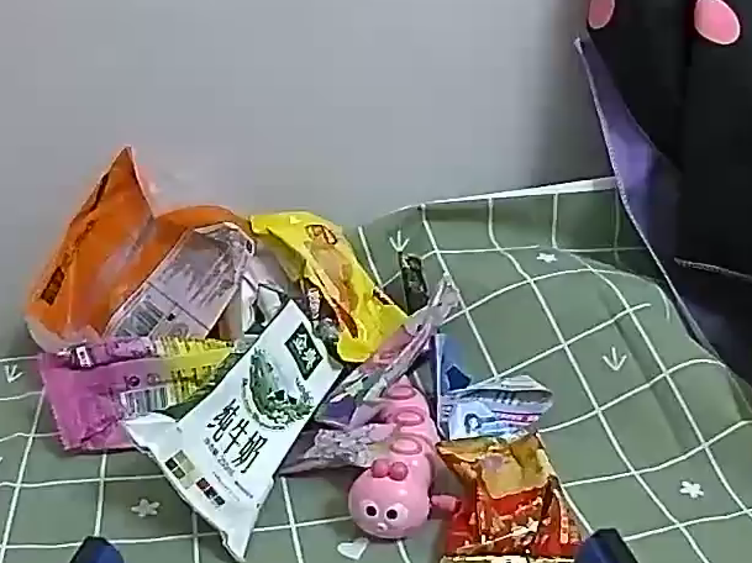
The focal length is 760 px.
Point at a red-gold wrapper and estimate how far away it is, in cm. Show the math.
Location: (509, 519)
Edges: (455, 506), (571, 506)
Size in pixels = 571 - 455 = 116 px
Physical size ≈ 5.5 cm
Depth = focal length · physical size / size in pixels = 760 · 5.5 / 116 = 36.0 cm
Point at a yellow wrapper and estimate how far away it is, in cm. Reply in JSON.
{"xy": [336, 278], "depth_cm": 48.4}
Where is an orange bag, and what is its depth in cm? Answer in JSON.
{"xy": [120, 259], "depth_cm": 47.9}
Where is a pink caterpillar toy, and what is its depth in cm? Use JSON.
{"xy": [398, 494], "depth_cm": 34.4}
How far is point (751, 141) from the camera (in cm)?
44.4
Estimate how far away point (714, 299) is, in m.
0.484
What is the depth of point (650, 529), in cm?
35.8
